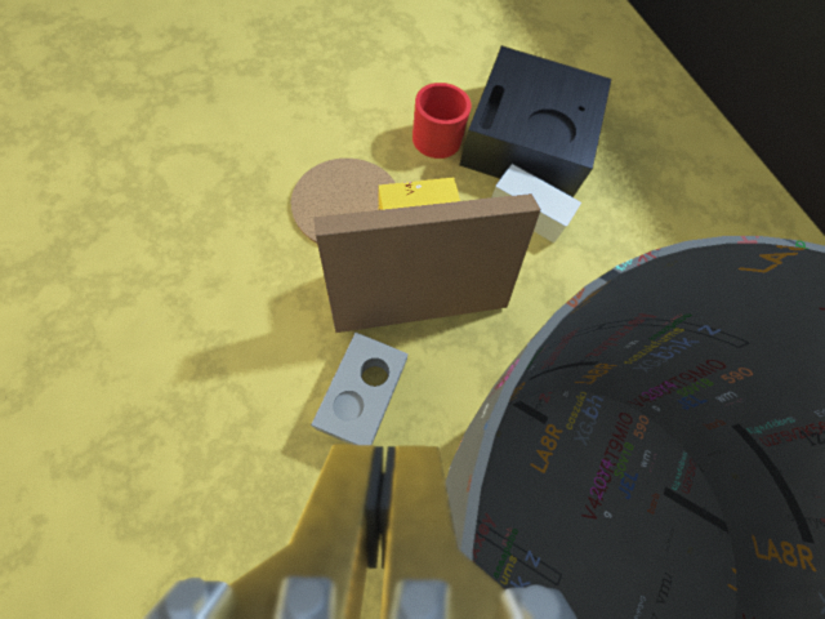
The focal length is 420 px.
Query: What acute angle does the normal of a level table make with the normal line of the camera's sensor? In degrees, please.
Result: 23 deg
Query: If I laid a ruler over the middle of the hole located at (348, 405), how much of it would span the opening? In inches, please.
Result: 0.8 inches
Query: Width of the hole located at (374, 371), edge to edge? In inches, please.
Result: 0.8 inches
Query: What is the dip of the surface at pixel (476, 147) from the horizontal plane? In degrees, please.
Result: 90 deg
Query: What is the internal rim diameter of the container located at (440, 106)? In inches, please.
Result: 1.7 inches
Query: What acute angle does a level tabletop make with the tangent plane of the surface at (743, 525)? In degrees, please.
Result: 81 deg
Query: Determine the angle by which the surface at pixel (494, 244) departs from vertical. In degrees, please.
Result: 15 deg
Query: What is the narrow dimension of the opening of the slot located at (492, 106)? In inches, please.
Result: 0.4 inches
